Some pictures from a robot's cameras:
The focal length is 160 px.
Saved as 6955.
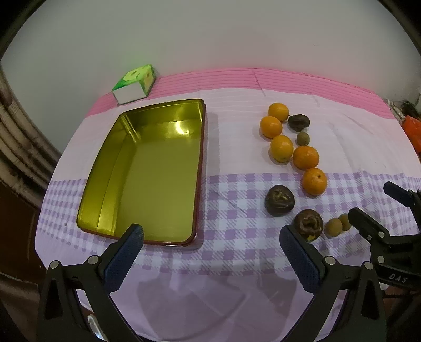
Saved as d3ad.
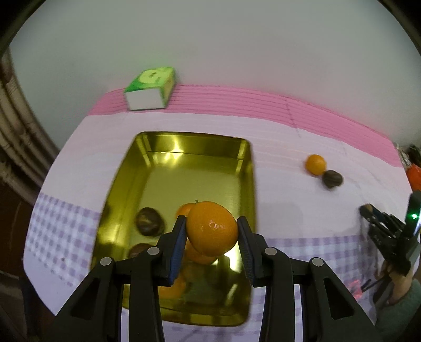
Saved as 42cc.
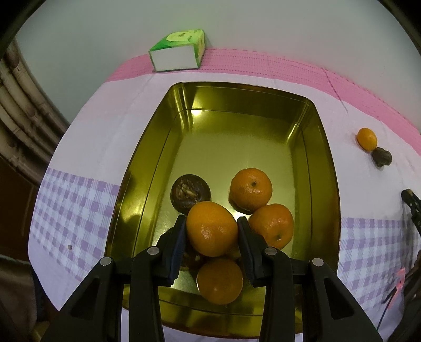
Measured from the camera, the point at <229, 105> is 19.4 cm away.
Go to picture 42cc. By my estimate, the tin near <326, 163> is 12.3 cm from the camera.
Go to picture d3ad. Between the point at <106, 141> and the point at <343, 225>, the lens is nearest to the point at <343, 225>.
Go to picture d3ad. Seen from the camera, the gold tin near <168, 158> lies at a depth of 25.9 cm.
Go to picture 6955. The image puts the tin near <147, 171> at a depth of 24.9 cm.
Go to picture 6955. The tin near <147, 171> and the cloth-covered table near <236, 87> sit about 29.4 cm from each other.
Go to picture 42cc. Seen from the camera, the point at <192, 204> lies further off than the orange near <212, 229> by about 3.7 cm.
